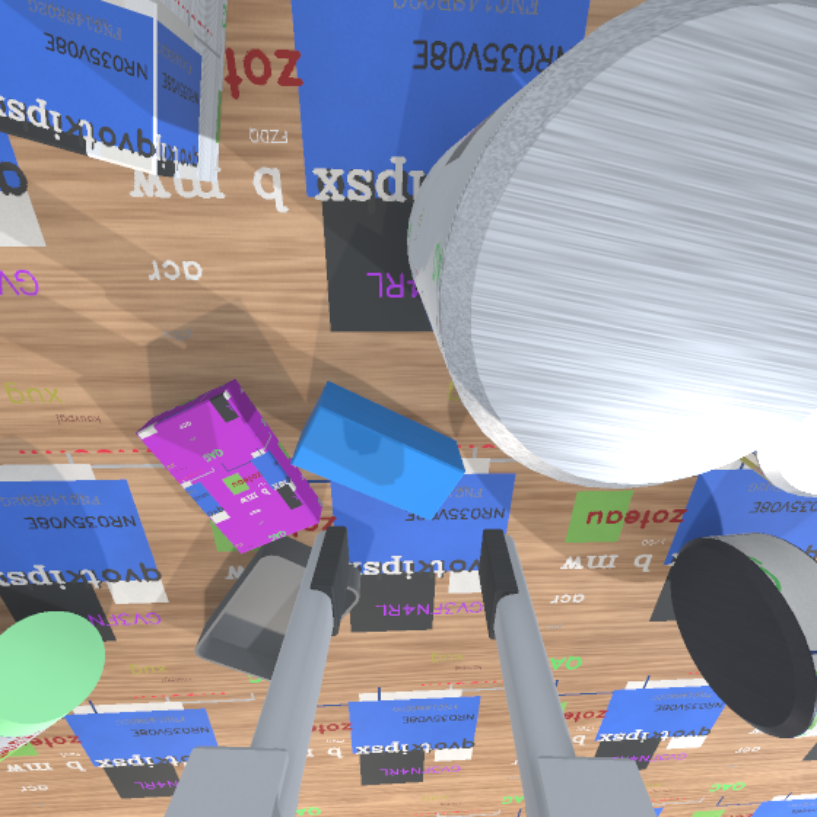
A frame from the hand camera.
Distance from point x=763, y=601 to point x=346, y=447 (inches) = 7.4 inches
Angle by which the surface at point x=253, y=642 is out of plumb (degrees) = 89 degrees
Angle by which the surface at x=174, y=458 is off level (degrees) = 0 degrees
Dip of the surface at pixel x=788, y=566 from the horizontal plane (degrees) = 87 degrees
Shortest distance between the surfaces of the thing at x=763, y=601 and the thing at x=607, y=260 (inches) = 5.4 inches
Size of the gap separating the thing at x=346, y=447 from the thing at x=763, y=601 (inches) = 5.3 inches
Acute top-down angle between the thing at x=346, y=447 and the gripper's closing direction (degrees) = 29 degrees
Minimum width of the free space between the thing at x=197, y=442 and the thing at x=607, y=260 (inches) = 3.4 inches
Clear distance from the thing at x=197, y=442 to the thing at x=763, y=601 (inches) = 7.6 inches
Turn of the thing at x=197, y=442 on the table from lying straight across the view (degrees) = 66 degrees
